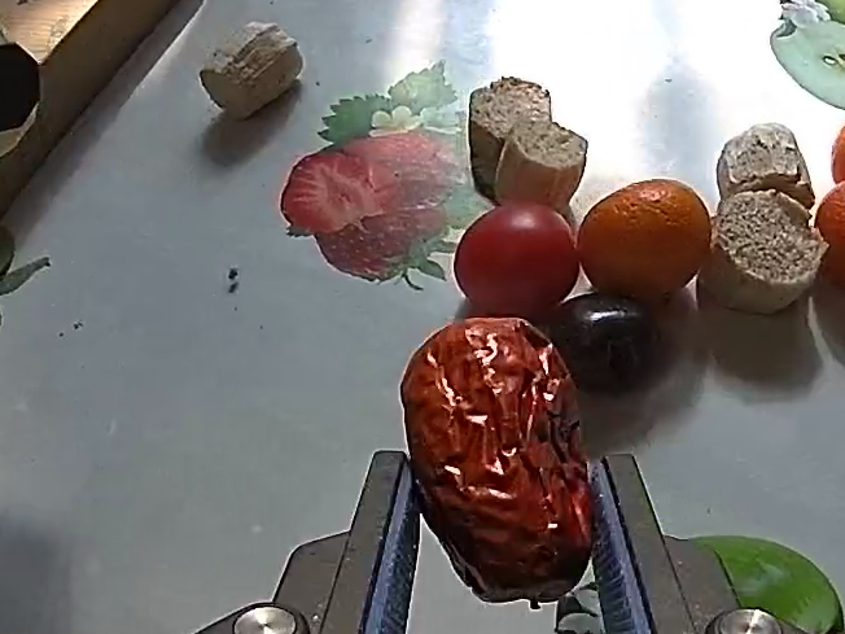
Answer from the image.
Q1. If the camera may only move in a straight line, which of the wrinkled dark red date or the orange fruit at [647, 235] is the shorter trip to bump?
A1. the wrinkled dark red date

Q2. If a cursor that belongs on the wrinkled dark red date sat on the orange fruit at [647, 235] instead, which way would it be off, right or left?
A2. right

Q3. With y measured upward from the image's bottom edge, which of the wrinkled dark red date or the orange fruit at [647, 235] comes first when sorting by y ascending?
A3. the wrinkled dark red date

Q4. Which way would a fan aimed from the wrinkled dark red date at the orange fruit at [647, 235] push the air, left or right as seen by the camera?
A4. right

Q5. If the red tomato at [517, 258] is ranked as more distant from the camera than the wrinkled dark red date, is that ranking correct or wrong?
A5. correct

